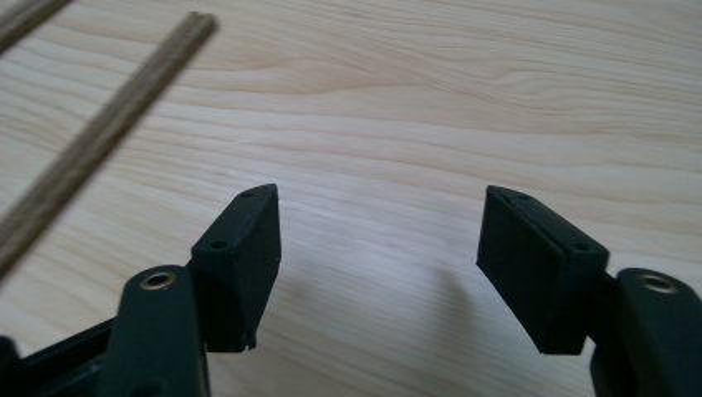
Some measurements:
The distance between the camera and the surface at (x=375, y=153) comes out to 5.6 inches.
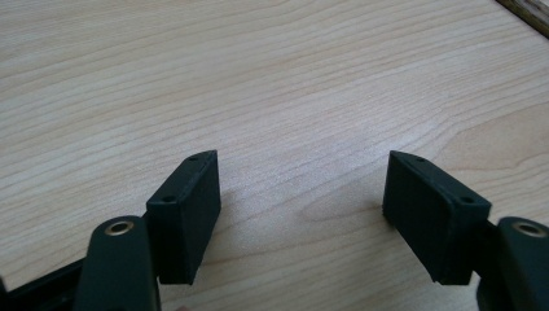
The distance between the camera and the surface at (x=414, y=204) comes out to 3.0 inches.
